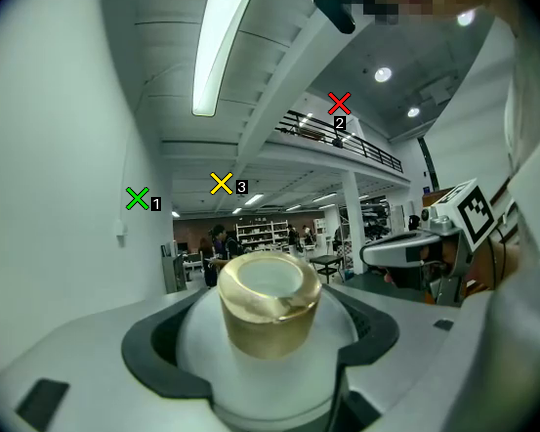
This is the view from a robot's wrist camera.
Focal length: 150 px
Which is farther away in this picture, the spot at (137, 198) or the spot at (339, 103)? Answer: spot at (339, 103)
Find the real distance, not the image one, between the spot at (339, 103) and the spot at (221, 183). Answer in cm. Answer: 463.6
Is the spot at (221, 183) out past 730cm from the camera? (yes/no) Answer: No
